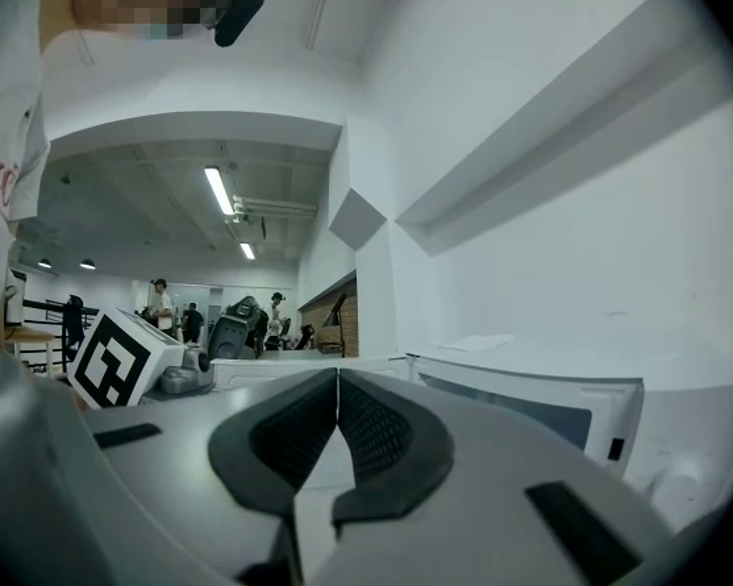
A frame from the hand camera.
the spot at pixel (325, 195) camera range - 244 cm
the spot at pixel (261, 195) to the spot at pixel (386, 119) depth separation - 214 cm
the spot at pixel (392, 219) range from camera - 79 cm
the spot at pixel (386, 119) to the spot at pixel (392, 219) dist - 57 cm
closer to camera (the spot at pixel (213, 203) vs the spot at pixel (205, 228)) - the spot at pixel (213, 203)
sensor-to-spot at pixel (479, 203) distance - 59 cm
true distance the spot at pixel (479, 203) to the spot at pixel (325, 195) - 231 cm
